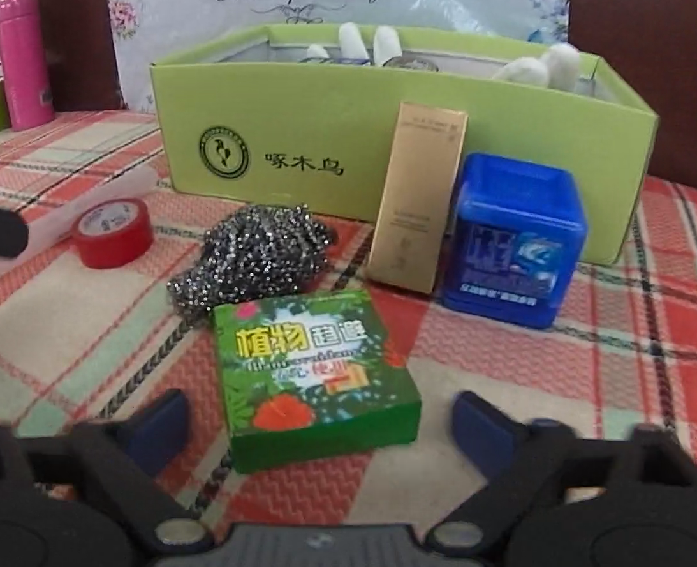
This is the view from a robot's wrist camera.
Looking at this photo, what's the depth of the steel scourer @ <254, 257>? Give it in inches.
Answer: About 7.3 in
I wonder if the red tape roll @ <112, 232> is further away from the camera than the blue tub @ <513, 247>.
Answer: Yes
how much farther is the gold carton @ <417, 196> compared to the green flat box @ <315, 375>
Give it in inches.
Answer: About 2.0 in
I'd like the distance from the camera to the light green open box @ <318, 135>. Give it in inches.
Answer: About 9.5 in
